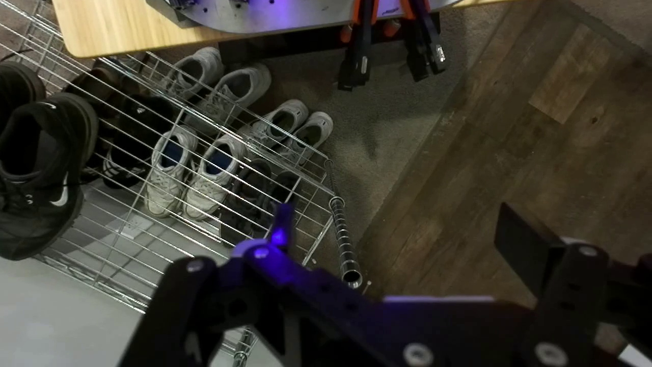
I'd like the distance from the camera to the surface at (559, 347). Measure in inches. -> 2.8
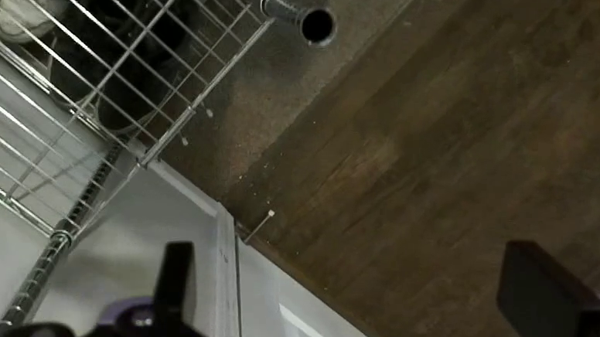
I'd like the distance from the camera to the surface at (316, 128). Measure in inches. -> 52.9
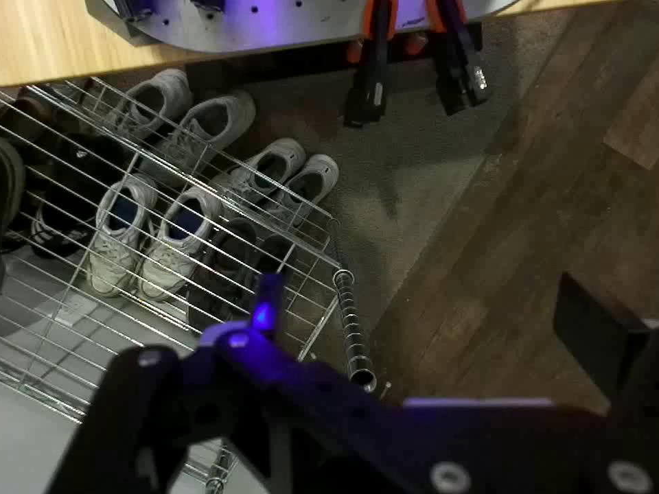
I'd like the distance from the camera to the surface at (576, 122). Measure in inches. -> 51.0
